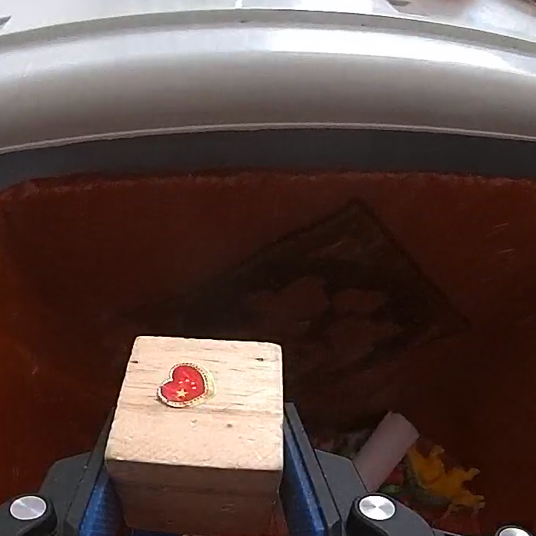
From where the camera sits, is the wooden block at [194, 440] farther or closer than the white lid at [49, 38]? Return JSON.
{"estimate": "closer"}
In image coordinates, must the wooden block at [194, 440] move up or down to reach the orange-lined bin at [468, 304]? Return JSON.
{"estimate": "up"}
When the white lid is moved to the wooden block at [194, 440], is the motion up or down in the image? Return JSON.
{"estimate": "down"}
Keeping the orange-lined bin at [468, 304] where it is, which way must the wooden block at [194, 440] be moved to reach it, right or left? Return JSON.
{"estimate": "right"}
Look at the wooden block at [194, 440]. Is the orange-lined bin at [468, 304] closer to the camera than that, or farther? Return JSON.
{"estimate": "farther"}
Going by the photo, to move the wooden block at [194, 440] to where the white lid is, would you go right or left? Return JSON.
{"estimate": "left"}
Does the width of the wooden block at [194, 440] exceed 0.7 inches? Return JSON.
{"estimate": true}
